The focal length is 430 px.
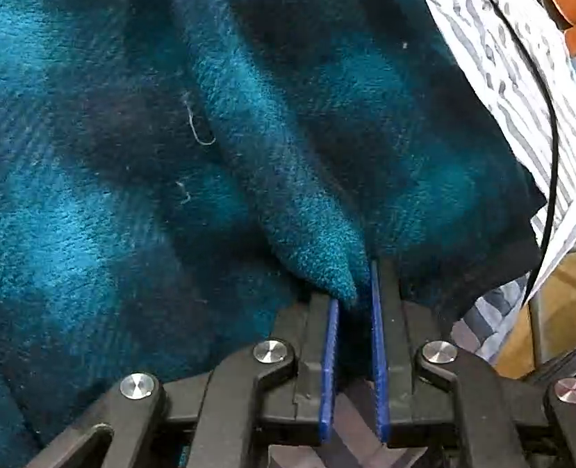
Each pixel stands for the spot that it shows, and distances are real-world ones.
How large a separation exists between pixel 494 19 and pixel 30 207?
1.104ft

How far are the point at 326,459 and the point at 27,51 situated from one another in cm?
14.4

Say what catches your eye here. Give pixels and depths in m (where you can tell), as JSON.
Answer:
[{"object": "large teal-and-black plaid fleece garment", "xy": [89, 55], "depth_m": 0.107}, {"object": "black cable", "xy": [526, 55]}]

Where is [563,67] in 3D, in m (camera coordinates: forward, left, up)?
(0.339, -0.273, 0.160)

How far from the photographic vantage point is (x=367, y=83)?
0.151 metres

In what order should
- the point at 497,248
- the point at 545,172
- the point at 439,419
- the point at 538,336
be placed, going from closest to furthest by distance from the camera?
the point at 439,419
the point at 497,248
the point at 545,172
the point at 538,336

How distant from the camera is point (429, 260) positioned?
0.478 feet

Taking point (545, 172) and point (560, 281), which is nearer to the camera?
point (545, 172)

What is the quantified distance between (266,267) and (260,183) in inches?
0.93

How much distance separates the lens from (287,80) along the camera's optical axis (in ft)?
0.447

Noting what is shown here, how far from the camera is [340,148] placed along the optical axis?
0.140 m

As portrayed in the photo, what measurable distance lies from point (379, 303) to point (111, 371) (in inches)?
2.64

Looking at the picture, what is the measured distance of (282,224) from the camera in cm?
11.4

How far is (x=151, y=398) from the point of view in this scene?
7.4cm

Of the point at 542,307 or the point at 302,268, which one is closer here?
the point at 302,268

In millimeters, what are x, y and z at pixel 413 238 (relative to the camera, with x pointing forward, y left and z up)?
(143, -42, -2)

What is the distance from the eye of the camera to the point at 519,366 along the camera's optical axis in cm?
75.9

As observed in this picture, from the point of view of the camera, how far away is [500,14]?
29.4 cm
